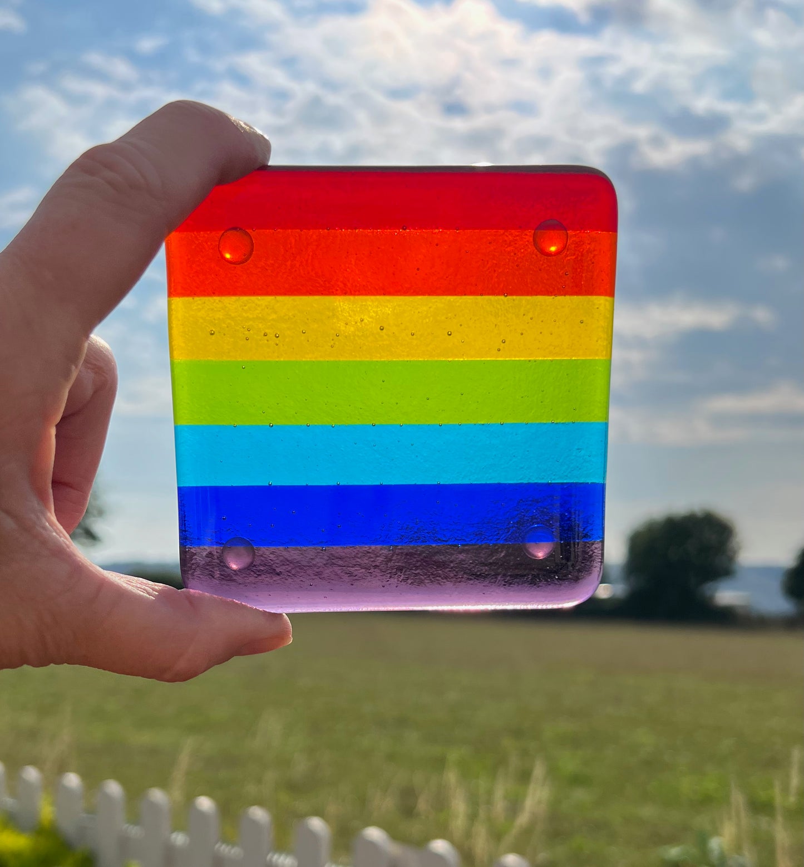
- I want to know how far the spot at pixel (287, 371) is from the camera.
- 27.6 cm
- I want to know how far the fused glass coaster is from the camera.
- 27.8 cm
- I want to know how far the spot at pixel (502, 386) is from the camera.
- 27.9 cm
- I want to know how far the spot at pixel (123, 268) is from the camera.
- 25.7 cm
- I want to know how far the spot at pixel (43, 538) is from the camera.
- 26.0 cm
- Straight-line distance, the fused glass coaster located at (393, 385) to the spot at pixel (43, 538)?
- 8.2 cm
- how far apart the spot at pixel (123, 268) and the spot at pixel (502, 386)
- 8.6 cm
